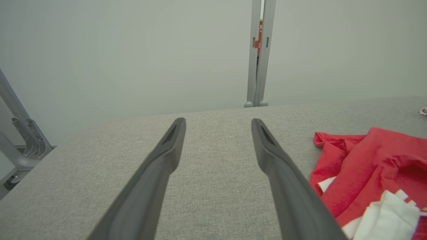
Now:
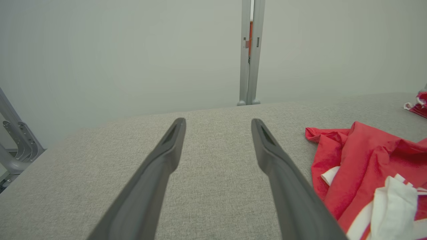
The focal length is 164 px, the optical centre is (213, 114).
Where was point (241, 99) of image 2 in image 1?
[248, 100]
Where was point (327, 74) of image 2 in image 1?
[337, 76]
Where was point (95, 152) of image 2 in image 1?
[104, 153]
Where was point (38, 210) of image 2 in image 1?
[46, 212]
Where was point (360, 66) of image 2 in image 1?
[372, 68]
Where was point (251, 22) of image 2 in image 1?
[261, 21]
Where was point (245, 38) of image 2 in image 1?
[254, 38]
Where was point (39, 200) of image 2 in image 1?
[47, 201]
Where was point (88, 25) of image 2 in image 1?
[96, 24]
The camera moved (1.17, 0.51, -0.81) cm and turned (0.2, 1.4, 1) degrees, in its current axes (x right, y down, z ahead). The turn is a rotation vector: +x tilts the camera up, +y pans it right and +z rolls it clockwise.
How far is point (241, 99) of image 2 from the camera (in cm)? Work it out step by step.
Same point in image 1: (248, 100)
Lens distortion: small
With the camera's turn undone = (248, 100) rotated by (-0.2, -1.4, -1) degrees = (244, 100)
Shift in x = 244 - 241 = 3 px, too small to triangulate
Depth ~ 73.6 cm
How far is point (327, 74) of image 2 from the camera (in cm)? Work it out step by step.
Same point in image 1: (337, 76)
Lens distortion: small
With the camera's turn undone = (337, 76) rotated by (-0.2, -1.4, -1) degrees = (330, 75)
Shift in x = 330 - 327 = 3 px, too small to triangulate
Depth ~ 71.2 cm
